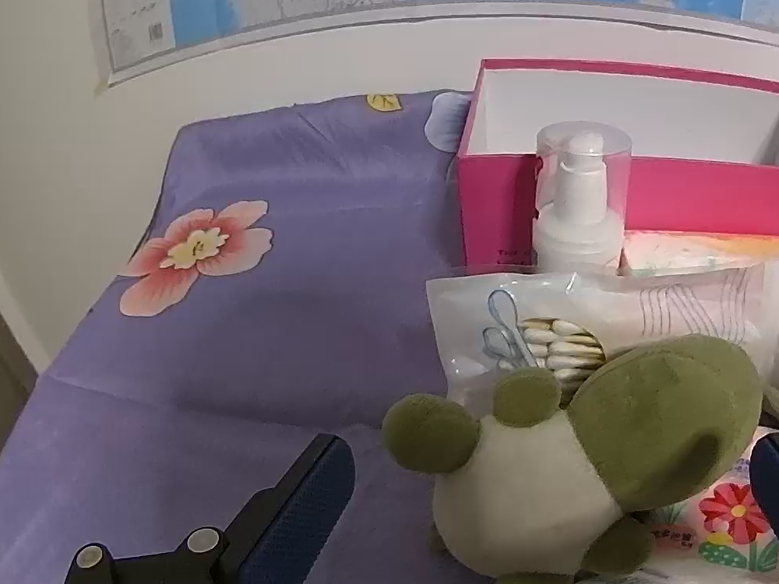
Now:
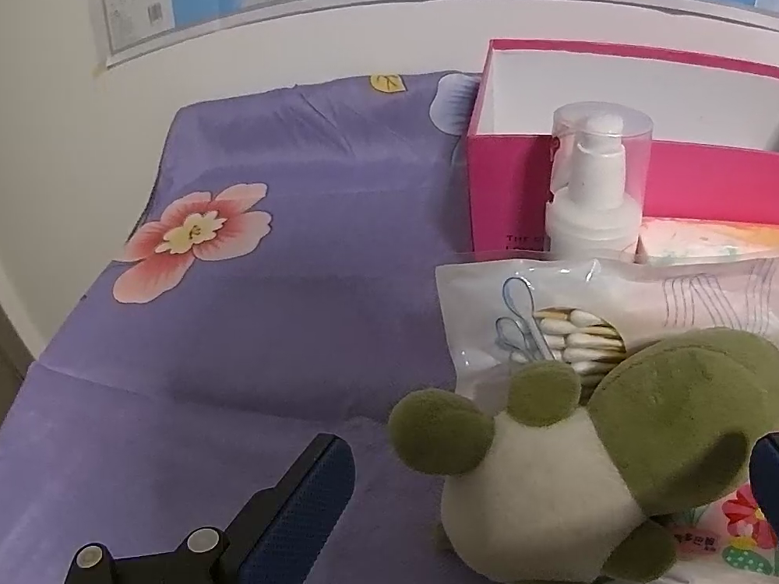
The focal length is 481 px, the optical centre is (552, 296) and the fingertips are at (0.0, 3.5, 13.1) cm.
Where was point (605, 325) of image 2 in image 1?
[586, 334]
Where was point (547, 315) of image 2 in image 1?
[531, 325]
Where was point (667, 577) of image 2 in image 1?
[645, 572]
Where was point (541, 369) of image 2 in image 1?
[523, 375]
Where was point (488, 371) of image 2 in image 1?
[478, 378]
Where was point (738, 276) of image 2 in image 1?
[712, 285]
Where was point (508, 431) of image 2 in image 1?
[492, 434]
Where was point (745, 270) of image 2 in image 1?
[720, 280]
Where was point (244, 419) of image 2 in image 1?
[246, 426]
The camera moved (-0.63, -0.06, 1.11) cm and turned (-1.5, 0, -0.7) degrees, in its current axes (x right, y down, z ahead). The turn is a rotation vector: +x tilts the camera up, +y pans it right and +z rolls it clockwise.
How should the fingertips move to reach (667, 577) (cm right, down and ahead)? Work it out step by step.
Same point in image 1: (645, 572)
Lens distortion: too large to triangulate
Depth ≈ 14.1 cm
Right of the camera ≈ 3.9 cm
Down from the camera ≈ 9.6 cm
Offset = (right, down, depth) - fingertips = (3.9, 9.6, 14.1) - (0.0, 3.5, 13.1) = (3.9, 6.1, 1.0) cm
If I closed now, would that point be between the fingertips? no
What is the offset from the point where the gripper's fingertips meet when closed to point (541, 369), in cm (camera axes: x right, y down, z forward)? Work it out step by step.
Same point in image 1: (523, 375)
Lens distortion: small
With the camera's turn undone = (523, 375) rotated by (1.5, 0, 0.7) degrees = (522, 362)
Disparity in x = 522 - 541 = -19 px
Pixels from centre = 522 - 552 = -30 px
Depth = (focal length · move right - pixels from centre · move ahead) / disparity = (481 · (-0.63) - (-30) · 1.11) / (-19) = (-303.03 - (-33.3)) / (-19) = -269.73 / (-19) = 14.2 cm
Right of the camera = (x - centre x) · depth / focal length = (541 - 552) · 14.2 / 481 = -0.3 cm
Down from the camera = (y - centre y) · depth / focal length = (369 - 296) · 14.2 / 481 = 2.2 cm
Offset = (right, down, depth) - fingertips = (-0.3, 2.2, 14.2) - (0.0, 3.5, 13.1) = (-0.3, -1.3, 1.1) cm
If I closed now, would that point be between the fingertips? maybe
